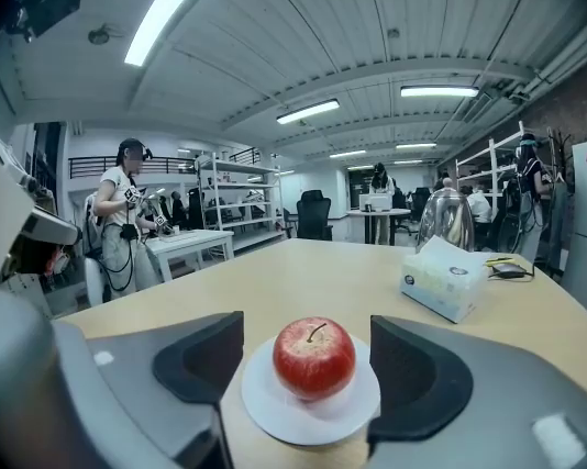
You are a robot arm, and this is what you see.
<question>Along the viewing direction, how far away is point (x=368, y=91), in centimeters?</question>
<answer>216.7 centimeters</answer>
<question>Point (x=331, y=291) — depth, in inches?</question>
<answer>13.1 inches</answer>
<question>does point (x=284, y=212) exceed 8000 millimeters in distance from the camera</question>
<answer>No</answer>
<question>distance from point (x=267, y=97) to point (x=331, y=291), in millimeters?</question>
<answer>3267 millimeters</answer>
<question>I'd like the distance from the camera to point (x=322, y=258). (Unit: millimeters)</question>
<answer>535 millimeters</answer>
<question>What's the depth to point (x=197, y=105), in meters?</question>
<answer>2.303 meters</answer>
